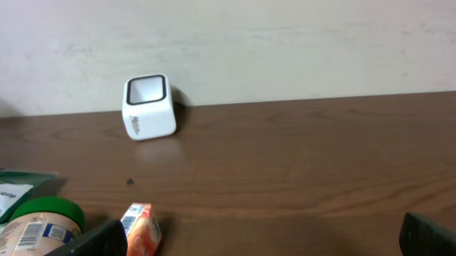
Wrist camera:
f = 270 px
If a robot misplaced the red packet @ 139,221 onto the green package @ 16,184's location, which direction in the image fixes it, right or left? right
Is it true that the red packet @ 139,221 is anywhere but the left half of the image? no
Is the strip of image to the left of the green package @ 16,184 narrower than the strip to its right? yes
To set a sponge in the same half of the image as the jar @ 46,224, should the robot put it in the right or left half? left
